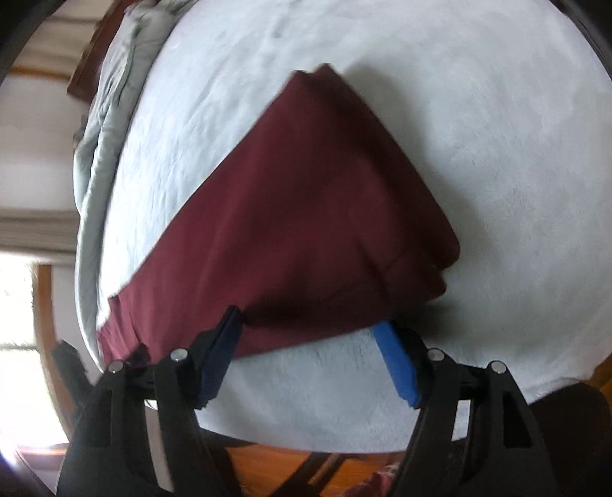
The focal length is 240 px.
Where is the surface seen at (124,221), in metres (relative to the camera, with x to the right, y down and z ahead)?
(-0.516, -0.083, 0.504)

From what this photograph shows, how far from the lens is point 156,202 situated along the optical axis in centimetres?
34.3

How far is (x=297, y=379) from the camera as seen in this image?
0.164 meters

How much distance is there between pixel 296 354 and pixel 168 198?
29.5 cm

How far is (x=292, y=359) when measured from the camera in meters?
0.167

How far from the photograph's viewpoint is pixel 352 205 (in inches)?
4.67

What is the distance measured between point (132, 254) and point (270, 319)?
1.525 ft

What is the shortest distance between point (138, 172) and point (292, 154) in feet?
1.946

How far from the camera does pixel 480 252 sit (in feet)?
0.324

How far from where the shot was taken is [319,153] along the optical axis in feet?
0.414

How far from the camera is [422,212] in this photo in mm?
108

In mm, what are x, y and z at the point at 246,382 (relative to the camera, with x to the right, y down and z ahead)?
(-61, 129, 199)

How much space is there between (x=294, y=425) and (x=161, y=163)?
0.460 metres

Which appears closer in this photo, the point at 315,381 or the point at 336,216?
the point at 336,216

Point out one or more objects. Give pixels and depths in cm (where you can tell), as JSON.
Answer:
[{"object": "pants", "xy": [306, 214], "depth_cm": 13.3}, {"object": "grey duvet", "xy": [107, 145]}, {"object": "bright window", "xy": [19, 325]}, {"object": "bed", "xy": [478, 115], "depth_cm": 9.3}]

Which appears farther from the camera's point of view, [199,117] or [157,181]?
[157,181]

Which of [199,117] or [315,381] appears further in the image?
[199,117]

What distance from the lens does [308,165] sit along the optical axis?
5.10 inches
